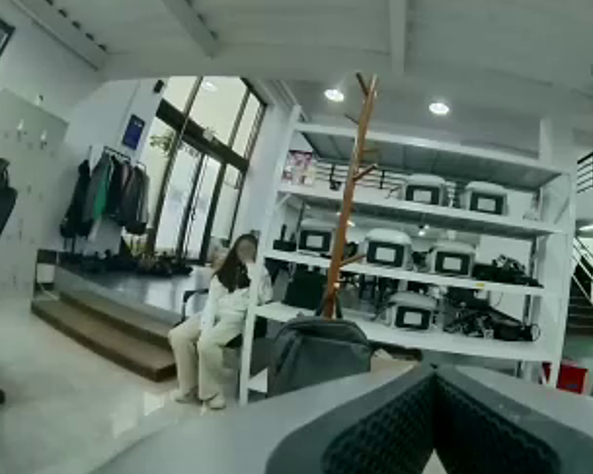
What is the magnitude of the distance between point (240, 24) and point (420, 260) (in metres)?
2.536

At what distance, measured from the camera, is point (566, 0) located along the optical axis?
965 mm

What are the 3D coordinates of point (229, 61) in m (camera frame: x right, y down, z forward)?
(-0.759, -1.662, 2.803)

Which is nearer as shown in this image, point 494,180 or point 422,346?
point 422,346

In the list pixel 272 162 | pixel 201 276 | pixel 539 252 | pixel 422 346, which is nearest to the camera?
pixel 422 346

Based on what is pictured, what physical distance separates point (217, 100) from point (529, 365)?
6944 millimetres

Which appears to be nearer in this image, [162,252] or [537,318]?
[537,318]

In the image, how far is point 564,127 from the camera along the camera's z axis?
5.492 feet

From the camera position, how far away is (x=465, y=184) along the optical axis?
205.6 cm

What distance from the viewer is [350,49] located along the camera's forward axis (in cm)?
236.9

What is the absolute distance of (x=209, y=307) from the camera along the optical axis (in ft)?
6.803

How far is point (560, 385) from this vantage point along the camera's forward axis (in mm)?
1210

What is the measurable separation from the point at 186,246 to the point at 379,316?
5.357 m

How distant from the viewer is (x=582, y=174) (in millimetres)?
4093

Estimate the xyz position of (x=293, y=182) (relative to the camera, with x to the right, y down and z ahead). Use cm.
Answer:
(-2.6, -34.4, 192.9)

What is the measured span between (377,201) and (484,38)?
5.122 feet

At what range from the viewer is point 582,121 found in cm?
163.0

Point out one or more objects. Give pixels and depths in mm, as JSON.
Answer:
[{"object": "bag", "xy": [318, 350], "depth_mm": 817}]
